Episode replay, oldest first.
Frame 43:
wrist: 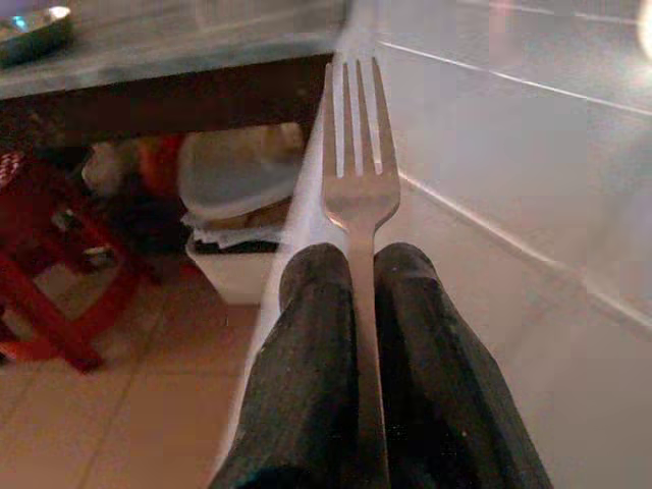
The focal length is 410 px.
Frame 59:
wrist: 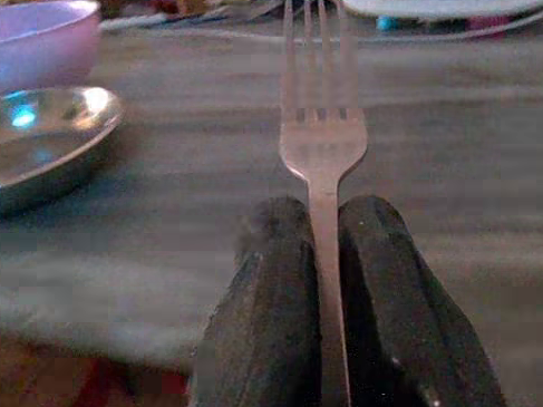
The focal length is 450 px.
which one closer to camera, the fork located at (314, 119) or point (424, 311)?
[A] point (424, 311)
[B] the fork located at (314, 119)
A

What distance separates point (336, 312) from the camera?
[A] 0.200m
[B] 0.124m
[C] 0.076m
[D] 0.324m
C

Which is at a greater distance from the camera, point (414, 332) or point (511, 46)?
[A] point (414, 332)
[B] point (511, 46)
B

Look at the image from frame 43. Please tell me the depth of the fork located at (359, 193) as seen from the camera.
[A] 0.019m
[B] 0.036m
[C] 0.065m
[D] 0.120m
D

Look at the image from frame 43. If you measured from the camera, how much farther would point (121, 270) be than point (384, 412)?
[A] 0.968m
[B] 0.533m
A

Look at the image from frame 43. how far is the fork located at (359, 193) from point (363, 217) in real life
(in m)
0.011m

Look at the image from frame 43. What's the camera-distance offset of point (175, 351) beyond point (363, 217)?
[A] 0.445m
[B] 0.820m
B

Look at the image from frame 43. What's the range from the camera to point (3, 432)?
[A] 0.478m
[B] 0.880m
B

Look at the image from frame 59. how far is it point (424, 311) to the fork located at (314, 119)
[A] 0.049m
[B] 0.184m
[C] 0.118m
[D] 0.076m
D

